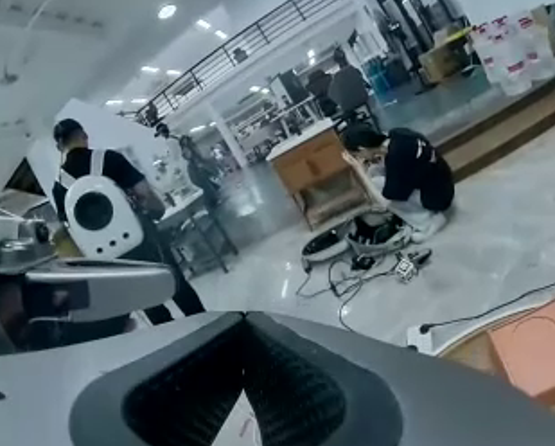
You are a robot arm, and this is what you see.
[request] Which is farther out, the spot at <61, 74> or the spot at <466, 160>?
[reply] My answer is the spot at <61, 74>.
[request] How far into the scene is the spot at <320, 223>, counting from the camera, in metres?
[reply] I'd estimate 2.46 m.
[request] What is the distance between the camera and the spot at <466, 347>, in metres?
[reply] About 0.50 m.
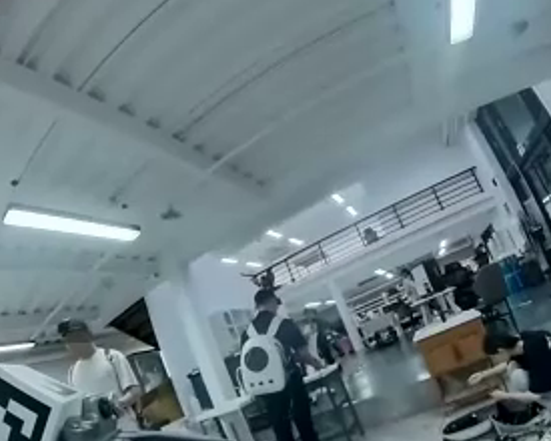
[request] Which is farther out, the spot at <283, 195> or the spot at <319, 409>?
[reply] My answer is the spot at <283, 195>.
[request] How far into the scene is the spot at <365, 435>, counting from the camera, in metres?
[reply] I'd estimate 2.34 m.
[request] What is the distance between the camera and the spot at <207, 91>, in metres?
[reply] About 2.22 m.
